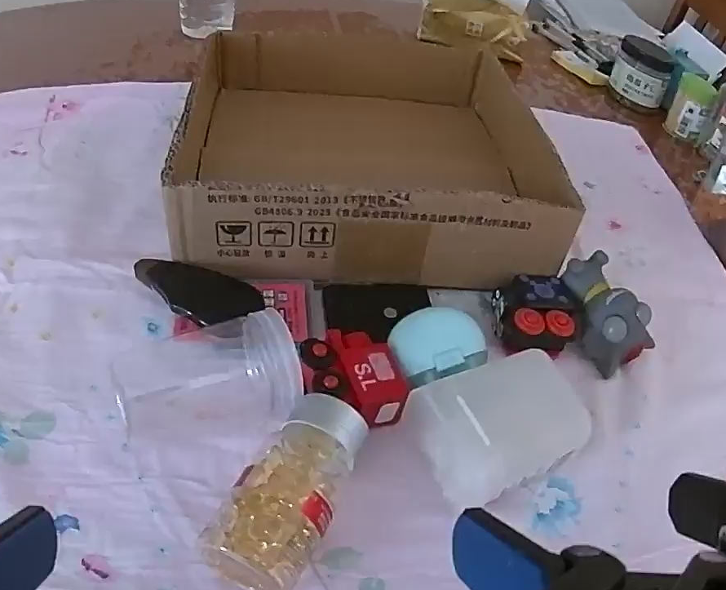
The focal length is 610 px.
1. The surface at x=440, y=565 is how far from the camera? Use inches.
Roughly 10.8 in from the viewpoint.
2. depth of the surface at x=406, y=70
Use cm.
The surface at x=406, y=70 sits about 53.5 cm away.
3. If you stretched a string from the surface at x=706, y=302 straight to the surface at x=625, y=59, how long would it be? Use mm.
Around 356 mm.
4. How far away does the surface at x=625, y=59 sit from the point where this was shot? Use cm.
The surface at x=625, y=59 sits about 65.4 cm away.
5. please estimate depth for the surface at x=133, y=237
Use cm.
Estimated at 39.2 cm.
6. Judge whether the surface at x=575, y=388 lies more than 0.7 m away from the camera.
no
